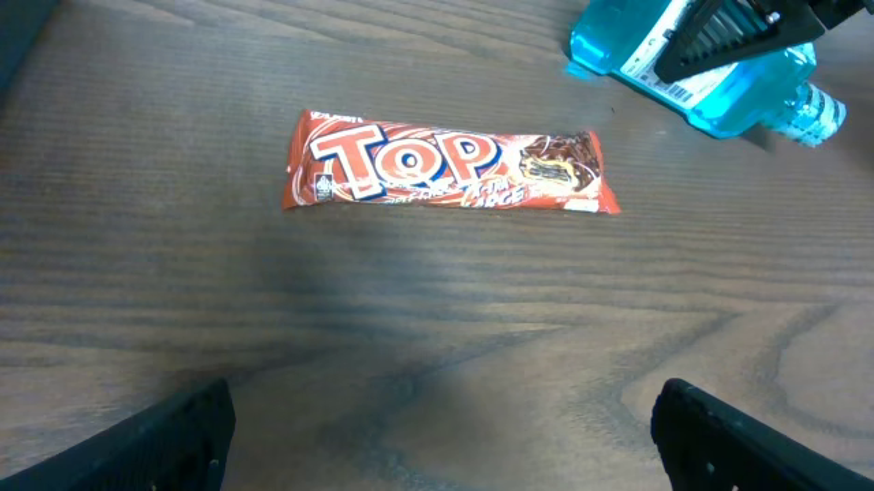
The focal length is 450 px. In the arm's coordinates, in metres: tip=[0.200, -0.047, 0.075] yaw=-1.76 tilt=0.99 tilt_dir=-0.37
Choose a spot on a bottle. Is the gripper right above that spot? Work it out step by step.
Bottle: pixel (754, 90)
Spot straight below the gripper: (376, 441)
Gap right in the image ≈ 0.217 m
Gap up in the image ≈ 0.207 m
Image right, in the arm's axes = (cos(yaw), sin(yaw)) = (cos(-1.76), sin(-1.76)) = (-0.188, -0.982)
Image up, in the arm's axes = (-sin(yaw), cos(yaw)) = (0.982, -0.188)
Move = gap right × image right + gap up × image up = 0.217 × (-0.188, -0.982) + 0.207 × (0.982, -0.188) = (0.162, -0.252) m
Goal = tip + move = (0.200, -0.047) + (0.162, -0.252) = (0.362, -0.299) m
Length of the move = √(0.162² + (-0.252)²) = 0.300 m
Lined up (within 0.02 m)? 0.300 ≥ 0.02, so no
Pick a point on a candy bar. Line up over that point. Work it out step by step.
Candy bar: pixel (362, 161)
Spot straight below the gripper: (376, 441)
Gap right in the image ≈ -0.019 m
Gap up in the image ≈ 0.119 m
Image right, in the arm's axes = (cos(yaw), sin(yaw)) = (cos(-1.76), sin(-1.76)) = (-0.188, -0.982)
Image up, in the arm's axes = (-sin(yaw), cos(yaw)) = (0.982, -0.188)
Move = gap right × image right + gap up × image up = -0.019 × (-0.188, -0.982) + 0.119 × (0.982, -0.188) = (0.120, -0.004) m
Goal = tip + move = (0.200, -0.047) + (0.120, -0.004) = (0.320, -0.051) m
Length of the move = √(0.120² + (-0.004)²) = 0.120 m
Lined up before moving (within 0.02 m)? 0.120 ≥ 0.02, so no
